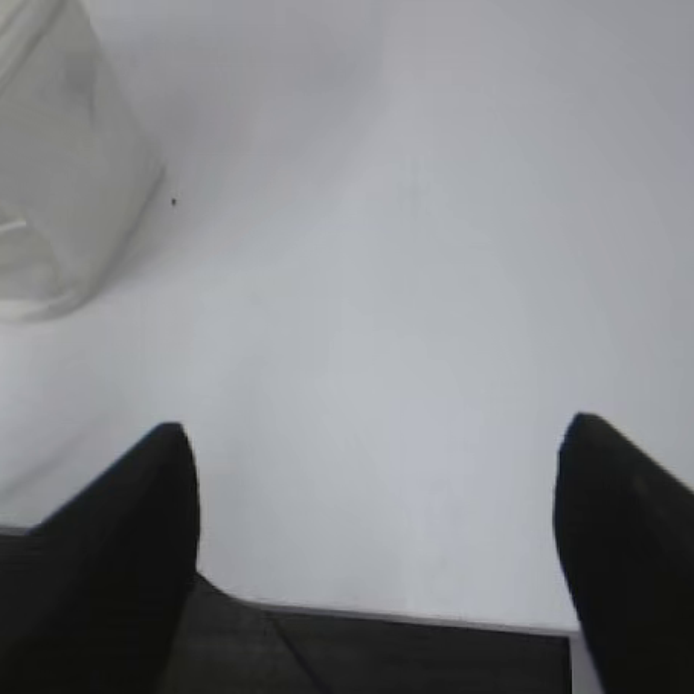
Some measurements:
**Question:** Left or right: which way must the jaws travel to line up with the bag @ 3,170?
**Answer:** Left

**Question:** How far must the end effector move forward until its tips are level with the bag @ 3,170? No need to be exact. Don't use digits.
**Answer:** Two hundred thirty millimetres

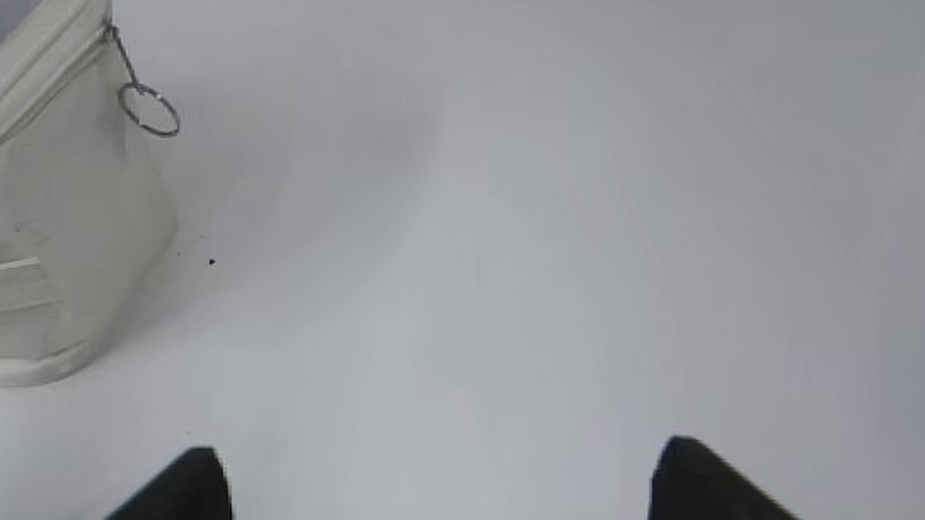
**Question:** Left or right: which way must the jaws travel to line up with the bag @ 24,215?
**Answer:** Left

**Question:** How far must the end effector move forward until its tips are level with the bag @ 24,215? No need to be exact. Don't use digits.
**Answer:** Two hundred sixteen millimetres

